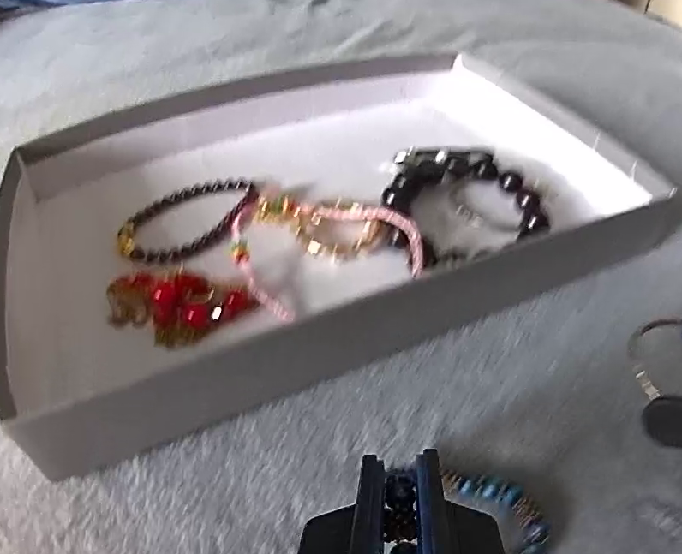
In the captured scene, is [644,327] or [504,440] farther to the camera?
[644,327]

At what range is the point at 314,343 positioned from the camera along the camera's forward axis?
15.8 cm

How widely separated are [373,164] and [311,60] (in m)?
0.204

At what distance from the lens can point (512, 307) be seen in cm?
20.5

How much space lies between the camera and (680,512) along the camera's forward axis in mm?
135

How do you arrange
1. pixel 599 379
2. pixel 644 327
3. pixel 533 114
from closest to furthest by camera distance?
pixel 599 379, pixel 644 327, pixel 533 114

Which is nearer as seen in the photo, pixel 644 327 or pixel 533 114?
pixel 644 327

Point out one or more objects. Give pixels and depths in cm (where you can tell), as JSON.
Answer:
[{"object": "blue beaded bracelet", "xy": [490, 489]}, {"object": "grey cardboard tray", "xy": [318, 367], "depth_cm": 16.9}]

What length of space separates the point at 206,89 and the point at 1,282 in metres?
0.162

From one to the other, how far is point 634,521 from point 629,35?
0.750 metres

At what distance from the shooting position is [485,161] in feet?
0.845

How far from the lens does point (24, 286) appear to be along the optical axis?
19.5 centimetres

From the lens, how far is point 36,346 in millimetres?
177

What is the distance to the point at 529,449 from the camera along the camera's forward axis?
15.7 cm

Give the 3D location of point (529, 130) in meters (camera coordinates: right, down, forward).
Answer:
(0.113, -0.093, 0.305)

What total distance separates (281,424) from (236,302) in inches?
2.13

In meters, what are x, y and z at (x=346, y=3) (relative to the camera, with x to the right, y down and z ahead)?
(-0.002, -0.343, 0.601)

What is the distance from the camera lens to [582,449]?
15.6 centimetres
